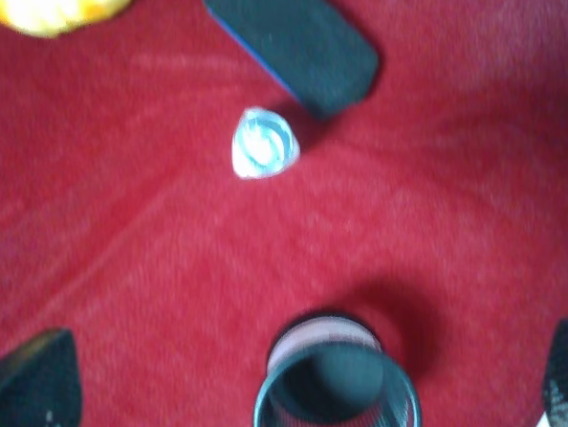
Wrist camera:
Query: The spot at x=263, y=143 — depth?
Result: Somewhere near 30.1 centimetres.
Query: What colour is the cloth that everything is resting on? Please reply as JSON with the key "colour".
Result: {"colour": "red"}
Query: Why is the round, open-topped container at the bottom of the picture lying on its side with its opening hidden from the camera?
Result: Its opening isn't hidden; it faces the camera, so you can see down inside.
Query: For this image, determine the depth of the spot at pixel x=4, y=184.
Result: Close to 39.6 centimetres.
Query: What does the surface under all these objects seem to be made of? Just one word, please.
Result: Fabric
